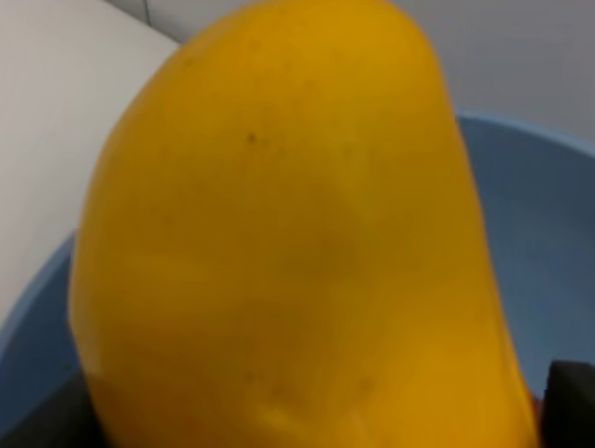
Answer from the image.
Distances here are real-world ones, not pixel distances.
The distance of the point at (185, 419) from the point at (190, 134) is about 32 millimeters.
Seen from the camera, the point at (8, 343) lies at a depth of 211 millimeters.
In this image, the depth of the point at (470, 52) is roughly 261 millimeters.
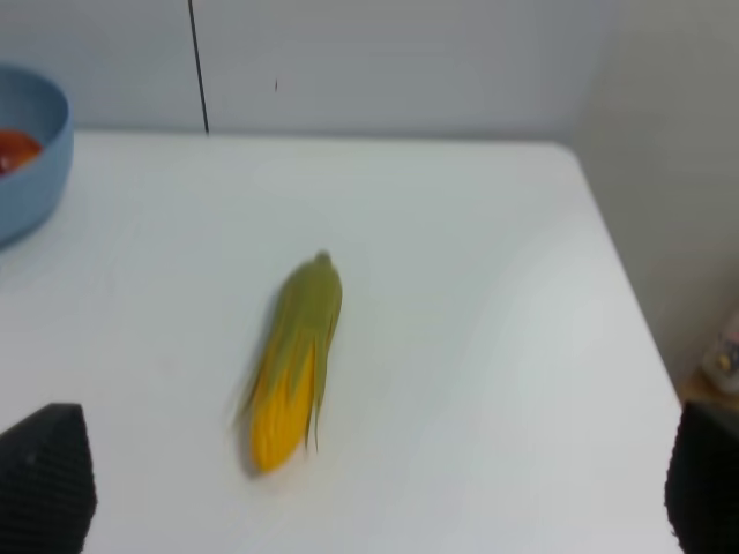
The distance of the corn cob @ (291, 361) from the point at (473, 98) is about 373 millimeters.
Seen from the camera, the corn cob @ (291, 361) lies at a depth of 484 millimeters.
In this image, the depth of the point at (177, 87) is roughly 690 millimeters.
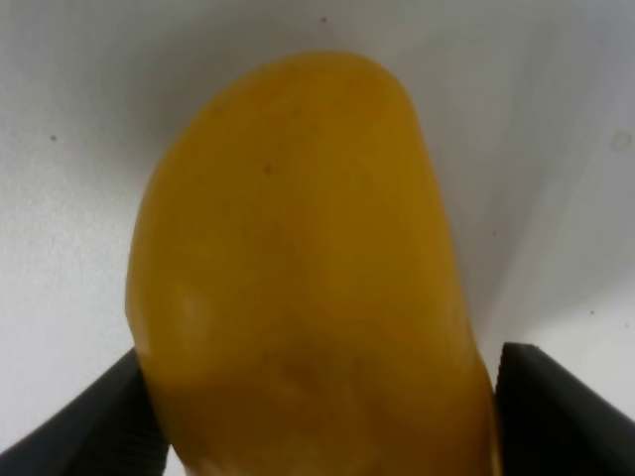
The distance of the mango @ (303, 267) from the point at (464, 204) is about 51 millimeters.
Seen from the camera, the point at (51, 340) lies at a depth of 133 millimeters.
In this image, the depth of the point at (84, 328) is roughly 132 millimeters.
